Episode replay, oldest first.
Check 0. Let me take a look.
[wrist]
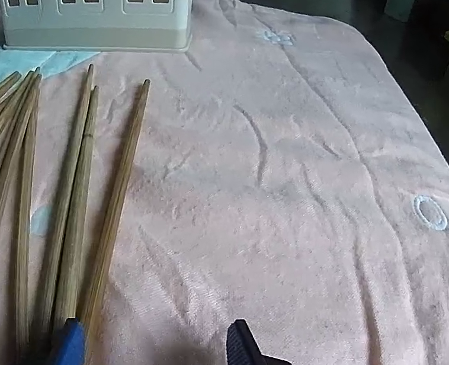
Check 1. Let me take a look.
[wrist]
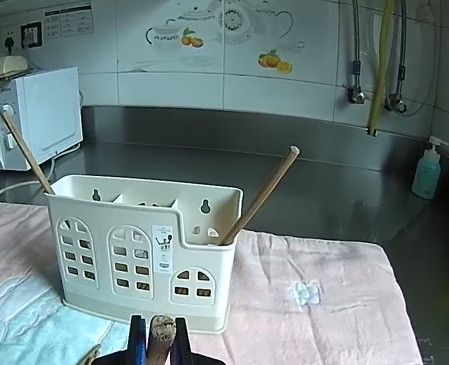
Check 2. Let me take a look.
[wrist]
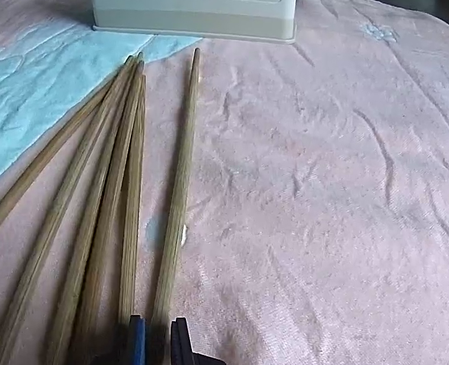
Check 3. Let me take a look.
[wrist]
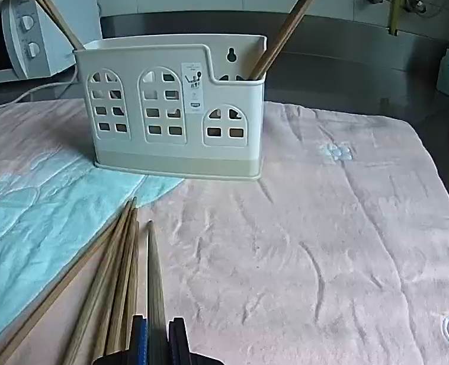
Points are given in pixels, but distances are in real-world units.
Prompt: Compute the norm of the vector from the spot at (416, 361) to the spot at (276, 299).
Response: Approx. 11.5 centimeters

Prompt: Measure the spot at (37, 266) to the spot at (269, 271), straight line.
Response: Approx. 19.4 centimeters

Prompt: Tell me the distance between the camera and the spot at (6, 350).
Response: Approx. 20.2 centimeters

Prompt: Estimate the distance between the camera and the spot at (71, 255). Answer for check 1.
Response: Approx. 35.5 centimeters

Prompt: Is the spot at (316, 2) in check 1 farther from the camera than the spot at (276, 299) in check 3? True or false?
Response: True

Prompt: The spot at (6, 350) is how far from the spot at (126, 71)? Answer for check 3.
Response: Approx. 27.5 centimeters

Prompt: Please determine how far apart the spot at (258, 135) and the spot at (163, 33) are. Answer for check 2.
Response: Approx. 16.6 centimeters

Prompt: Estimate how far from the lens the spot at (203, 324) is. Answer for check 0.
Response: Approx. 13.7 centimeters

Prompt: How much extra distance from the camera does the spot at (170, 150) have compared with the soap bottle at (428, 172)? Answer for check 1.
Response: Approx. 20.8 centimeters

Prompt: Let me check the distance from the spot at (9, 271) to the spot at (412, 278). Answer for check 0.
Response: Approx. 20.1 centimeters

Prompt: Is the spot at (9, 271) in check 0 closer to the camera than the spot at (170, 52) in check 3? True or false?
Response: True

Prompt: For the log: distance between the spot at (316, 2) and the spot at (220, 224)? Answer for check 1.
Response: Approx. 85.7 centimeters

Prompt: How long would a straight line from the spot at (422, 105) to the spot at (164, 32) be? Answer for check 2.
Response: Approx. 22.5 centimeters

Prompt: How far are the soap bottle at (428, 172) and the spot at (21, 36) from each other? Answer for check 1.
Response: Approx. 132.3 centimeters

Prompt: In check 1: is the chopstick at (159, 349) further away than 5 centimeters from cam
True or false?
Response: True

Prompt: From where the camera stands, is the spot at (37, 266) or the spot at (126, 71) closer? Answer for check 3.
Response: The spot at (37, 266)

